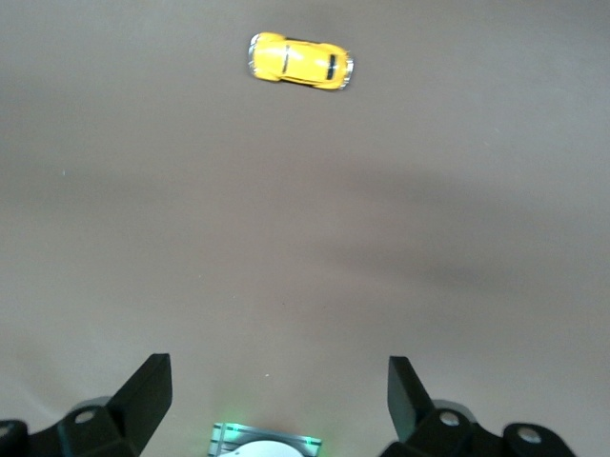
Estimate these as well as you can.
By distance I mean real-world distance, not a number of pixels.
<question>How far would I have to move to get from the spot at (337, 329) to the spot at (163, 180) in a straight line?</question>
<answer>12.9in.</answer>
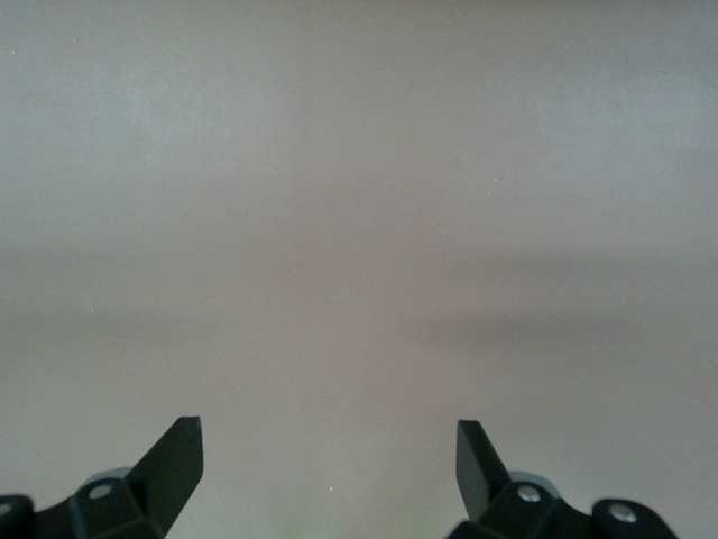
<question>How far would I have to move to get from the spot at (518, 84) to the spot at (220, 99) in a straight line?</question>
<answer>13.9in.</answer>
